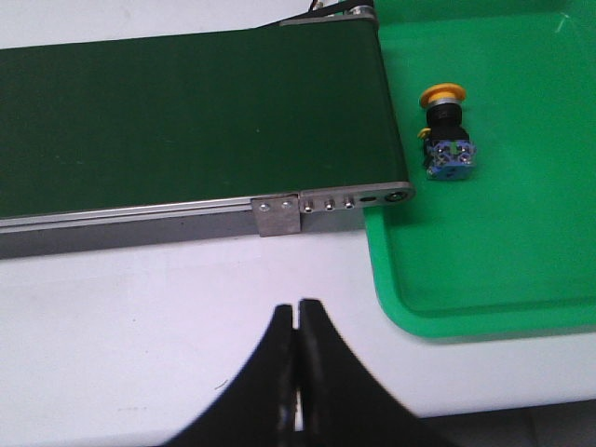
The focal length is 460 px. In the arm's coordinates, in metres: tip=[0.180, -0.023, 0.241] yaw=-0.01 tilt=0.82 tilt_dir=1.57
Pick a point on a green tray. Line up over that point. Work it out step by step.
Green tray: pixel (489, 253)
Spot straight below the gripper: (311, 402)
Offset right in the picture ≈ 0.142 m
Offset up in the picture ≈ 0.105 m
Picture right, in the arm's axes = (cos(yaw), sin(yaw)) = (cos(-0.01), sin(-0.01)) = (1.000, -0.010)
Picture up, in the arm's axes = (-sin(yaw), cos(yaw)) = (0.010, 1.000)
Move = offset right × picture right + offset up × picture up = 0.142 × (1.000, -0.010) + 0.105 × (0.010, 1.000) = (0.143, 0.104) m
Target = tip + move = (0.180, -0.023) + (0.143, 0.104) = (0.323, 0.081) m
Distance to move = √(0.143² + 0.104²) = 0.177 m
Already lined up (within 0.02 m)? 0.177 ≥ 0.02, so no
